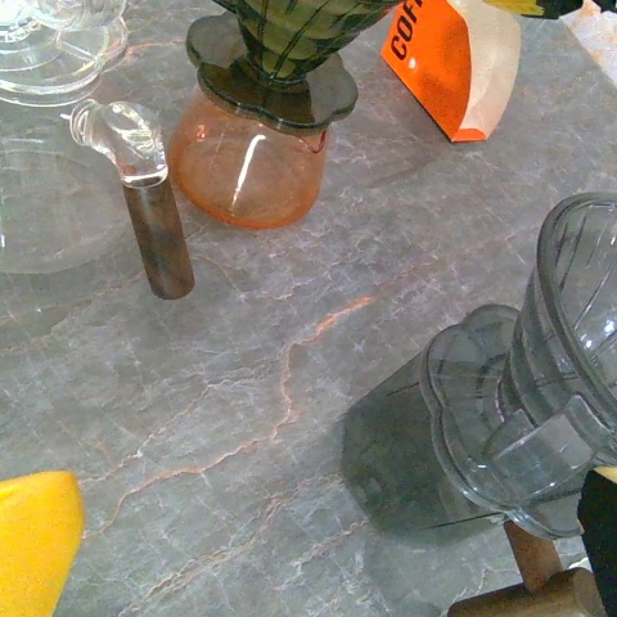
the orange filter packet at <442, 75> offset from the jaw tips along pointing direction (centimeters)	43.2
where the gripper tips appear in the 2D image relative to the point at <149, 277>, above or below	below
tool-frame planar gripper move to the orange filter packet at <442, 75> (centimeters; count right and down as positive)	[10.0, -6.5]
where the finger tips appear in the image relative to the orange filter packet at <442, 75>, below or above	below
